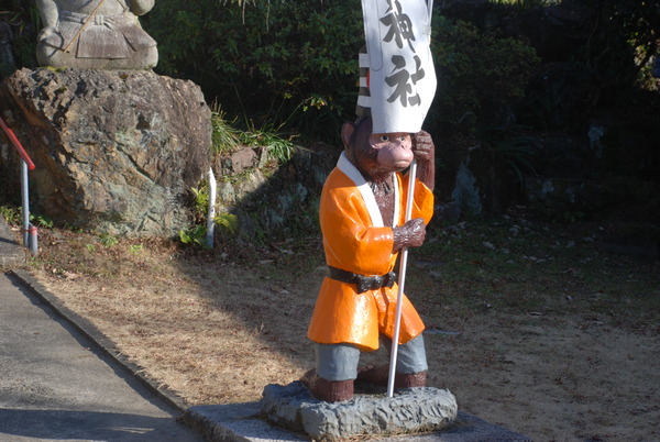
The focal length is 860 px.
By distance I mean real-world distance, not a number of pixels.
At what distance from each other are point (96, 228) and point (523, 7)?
857cm

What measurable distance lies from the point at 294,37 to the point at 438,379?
217 inches

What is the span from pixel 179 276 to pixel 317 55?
3.23 metres

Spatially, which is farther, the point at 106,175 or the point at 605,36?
the point at 605,36

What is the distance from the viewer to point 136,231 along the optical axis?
8.41 metres

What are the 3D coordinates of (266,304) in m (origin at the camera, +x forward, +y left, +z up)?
(7.29, 0.54, -0.71)

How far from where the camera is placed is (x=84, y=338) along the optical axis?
19.4 feet

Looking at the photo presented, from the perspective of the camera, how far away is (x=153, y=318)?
653cm

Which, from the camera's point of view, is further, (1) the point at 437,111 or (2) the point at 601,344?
(1) the point at 437,111

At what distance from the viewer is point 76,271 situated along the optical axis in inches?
293

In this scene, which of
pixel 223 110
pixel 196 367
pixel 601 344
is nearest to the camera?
pixel 196 367

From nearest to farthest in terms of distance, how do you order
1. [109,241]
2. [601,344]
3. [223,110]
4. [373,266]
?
[373,266]
[601,344]
[109,241]
[223,110]

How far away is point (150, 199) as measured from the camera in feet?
27.6

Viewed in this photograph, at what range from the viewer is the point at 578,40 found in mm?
13289

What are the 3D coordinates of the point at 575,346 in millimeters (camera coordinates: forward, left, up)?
(6434, -1847, -946)

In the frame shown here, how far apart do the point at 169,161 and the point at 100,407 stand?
4.05 metres

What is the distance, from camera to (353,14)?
970cm

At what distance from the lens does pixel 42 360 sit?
5.42 meters

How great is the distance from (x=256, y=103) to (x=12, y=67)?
9.82 feet

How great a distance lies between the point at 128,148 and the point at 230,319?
7.86 ft

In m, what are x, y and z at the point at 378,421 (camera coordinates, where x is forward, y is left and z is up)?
(3.99, -0.23, -0.94)

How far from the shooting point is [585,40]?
1300 cm

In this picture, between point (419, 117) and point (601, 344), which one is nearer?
point (419, 117)
